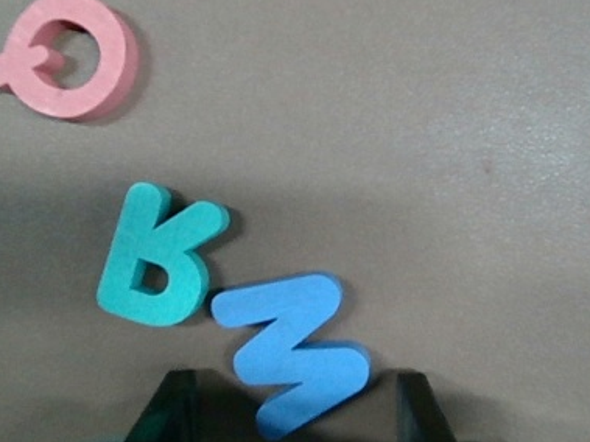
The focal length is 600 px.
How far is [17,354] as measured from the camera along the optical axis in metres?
0.17

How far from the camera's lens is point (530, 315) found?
0.494 feet

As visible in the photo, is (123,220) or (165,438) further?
(123,220)

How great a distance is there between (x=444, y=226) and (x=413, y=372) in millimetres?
38

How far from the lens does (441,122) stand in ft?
0.50

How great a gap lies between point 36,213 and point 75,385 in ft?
0.15

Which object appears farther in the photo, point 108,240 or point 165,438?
point 108,240

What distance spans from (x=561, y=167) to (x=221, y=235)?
0.292 feet

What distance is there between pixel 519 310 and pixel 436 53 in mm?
69

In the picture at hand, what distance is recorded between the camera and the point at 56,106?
15.6 cm

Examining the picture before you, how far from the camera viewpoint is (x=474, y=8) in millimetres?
149

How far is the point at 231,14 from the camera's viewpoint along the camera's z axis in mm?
157

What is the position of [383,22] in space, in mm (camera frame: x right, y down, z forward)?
(23, -52, 152)

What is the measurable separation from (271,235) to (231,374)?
0.04 m

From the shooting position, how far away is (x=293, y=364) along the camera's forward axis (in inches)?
6.01

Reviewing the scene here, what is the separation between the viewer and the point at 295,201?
157mm

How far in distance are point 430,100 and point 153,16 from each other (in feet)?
0.25

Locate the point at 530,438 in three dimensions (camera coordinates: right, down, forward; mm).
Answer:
(59, 55, 152)

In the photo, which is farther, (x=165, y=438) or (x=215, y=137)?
(x=215, y=137)

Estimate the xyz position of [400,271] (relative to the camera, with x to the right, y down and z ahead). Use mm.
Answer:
(27, 13, 154)

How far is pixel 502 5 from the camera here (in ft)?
0.49
